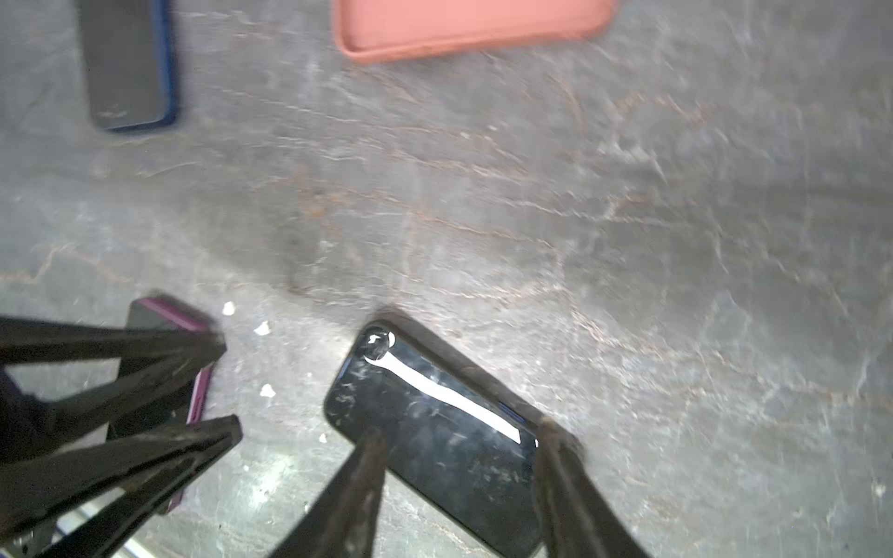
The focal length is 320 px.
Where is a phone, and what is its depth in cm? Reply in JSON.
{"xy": [460, 444], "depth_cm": 18.5}
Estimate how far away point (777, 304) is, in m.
0.155
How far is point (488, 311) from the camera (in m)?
0.184
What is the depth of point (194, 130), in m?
0.215
